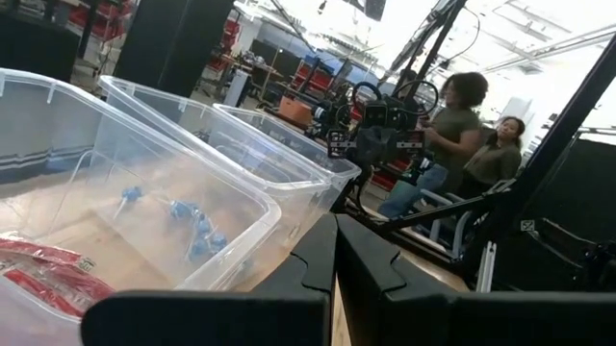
depth from camera for the spot at pixel (269,46)
Give it in inches. Reply in plain English.
Answer: I'd estimate 191.8 inches.
How far from the camera would you say the spot at pixel (399,106) is in inches? Reply in plain English.
Answer: 24.4 inches.
Depth estimate for the spot at pixel (230,198), please. Give it in inches. Reply in plain English.
Answer: Its depth is about 11.2 inches.
In this photo, does the spot at pixel (506,211) lie less than 40 inches from the point the shot was taken from?
Answer: Yes
How far is it from the spot at pixel (230,198) over to the spot at pixel (269,46) in inches? Reply in plain English.
Answer: The distance is about 199.0 inches.
